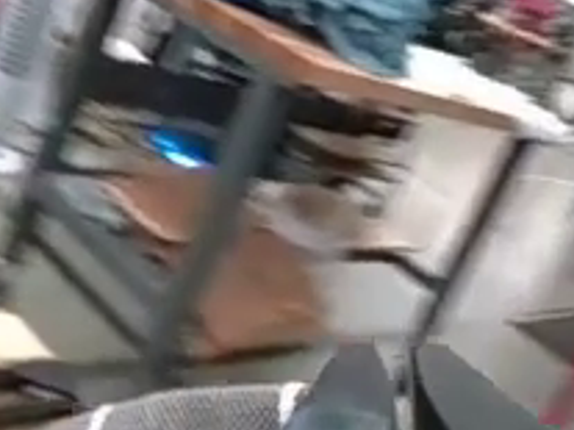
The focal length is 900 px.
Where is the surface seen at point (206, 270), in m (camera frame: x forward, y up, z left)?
(1.903, -0.117, 0.168)

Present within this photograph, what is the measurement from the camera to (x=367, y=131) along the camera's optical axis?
9.602 ft

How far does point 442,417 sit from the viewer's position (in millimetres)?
84

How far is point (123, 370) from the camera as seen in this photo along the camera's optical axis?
2354 millimetres

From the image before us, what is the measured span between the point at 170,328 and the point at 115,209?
357mm

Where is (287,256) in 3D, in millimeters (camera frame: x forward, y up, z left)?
(2366, -110, -2)

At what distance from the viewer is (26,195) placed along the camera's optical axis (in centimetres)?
227.6

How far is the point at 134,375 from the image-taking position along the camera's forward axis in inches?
80.05

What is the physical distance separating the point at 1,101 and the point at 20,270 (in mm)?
825

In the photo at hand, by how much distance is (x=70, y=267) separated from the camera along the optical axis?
2736 mm

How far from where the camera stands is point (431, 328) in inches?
110.88

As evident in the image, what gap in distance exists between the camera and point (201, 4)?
6.099ft

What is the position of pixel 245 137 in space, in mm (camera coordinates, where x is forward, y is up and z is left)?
(1799, 154, 81)

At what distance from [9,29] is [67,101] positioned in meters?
0.986

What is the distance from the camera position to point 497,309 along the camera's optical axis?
412.4 centimetres
